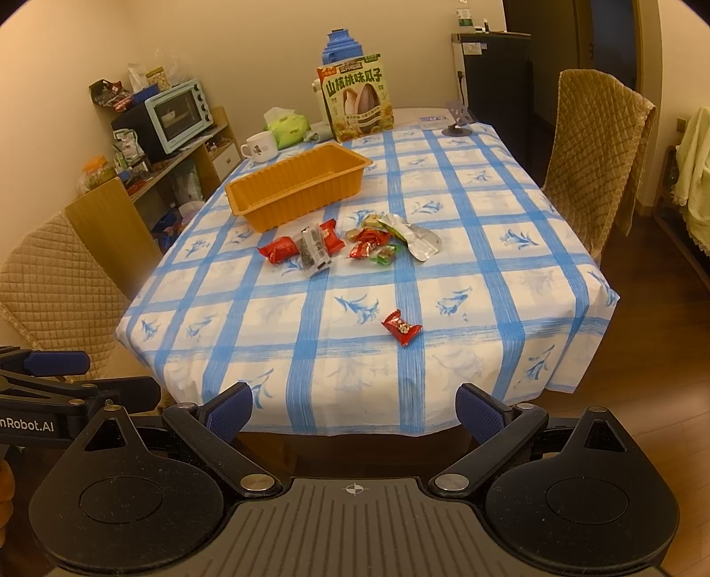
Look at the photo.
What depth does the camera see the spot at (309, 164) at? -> 715 mm
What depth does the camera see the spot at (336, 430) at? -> 344 mm
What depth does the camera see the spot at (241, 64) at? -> 1285 mm
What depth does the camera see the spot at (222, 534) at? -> 42 mm
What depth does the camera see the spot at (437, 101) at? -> 1368 mm
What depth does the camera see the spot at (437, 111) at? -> 992 mm
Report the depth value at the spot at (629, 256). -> 1303 mm
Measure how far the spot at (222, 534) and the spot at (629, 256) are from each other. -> 1977 mm
